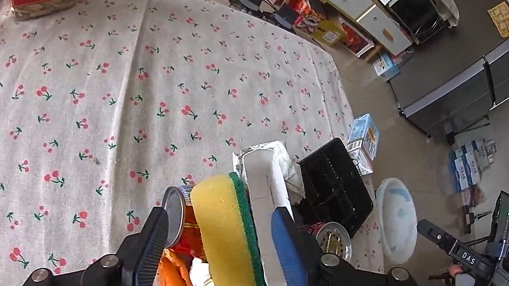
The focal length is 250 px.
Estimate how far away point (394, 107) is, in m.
1.401
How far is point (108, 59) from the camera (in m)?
0.226
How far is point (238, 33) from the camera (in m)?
0.338
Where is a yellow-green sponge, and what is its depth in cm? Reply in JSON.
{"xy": [221, 208], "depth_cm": 12.8}
